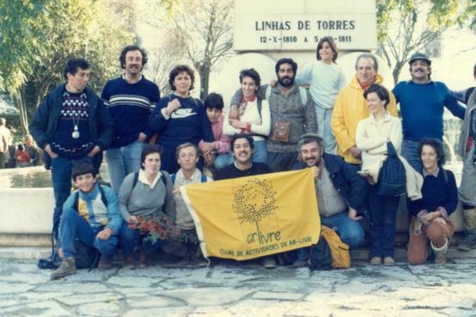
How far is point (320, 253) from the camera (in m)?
7.20
